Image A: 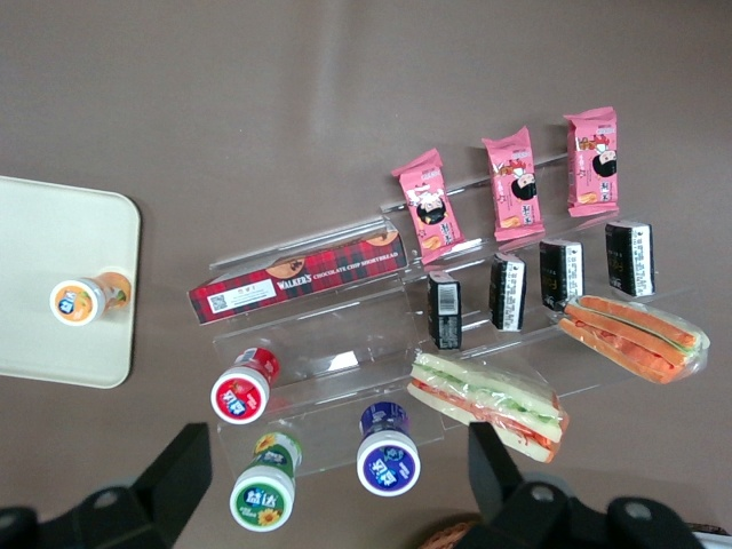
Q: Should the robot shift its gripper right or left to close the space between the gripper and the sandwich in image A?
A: right
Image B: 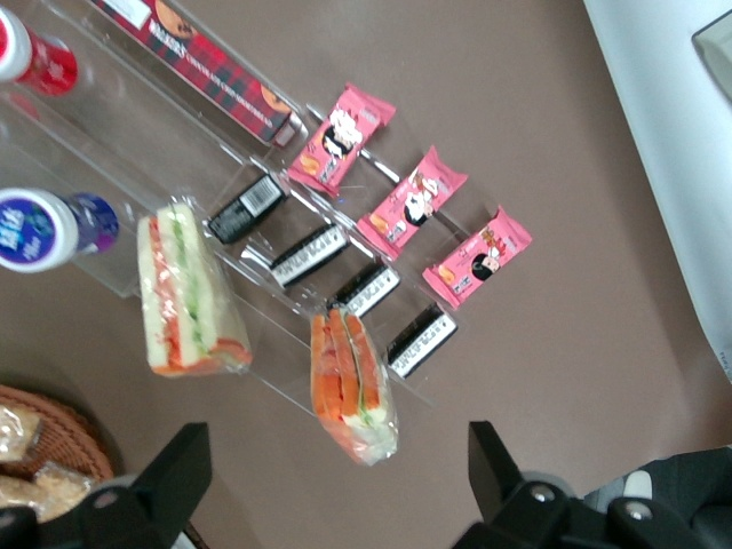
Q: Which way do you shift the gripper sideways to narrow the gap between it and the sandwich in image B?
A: left
